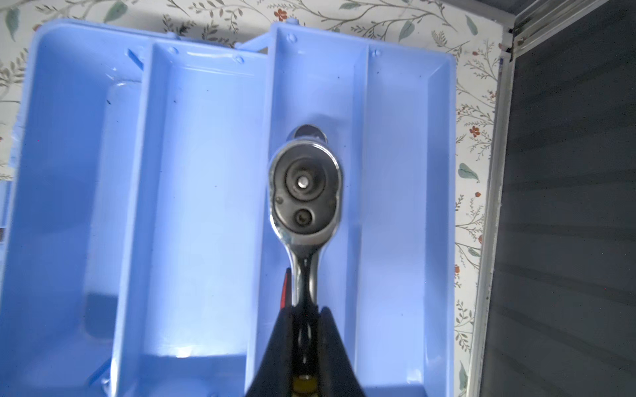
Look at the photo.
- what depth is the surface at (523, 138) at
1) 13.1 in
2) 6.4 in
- 1
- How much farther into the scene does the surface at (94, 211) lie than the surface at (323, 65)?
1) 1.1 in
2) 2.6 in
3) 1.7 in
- 2
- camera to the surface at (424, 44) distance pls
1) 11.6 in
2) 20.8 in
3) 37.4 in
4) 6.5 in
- 1
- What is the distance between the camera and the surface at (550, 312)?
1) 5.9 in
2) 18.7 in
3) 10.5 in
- 3
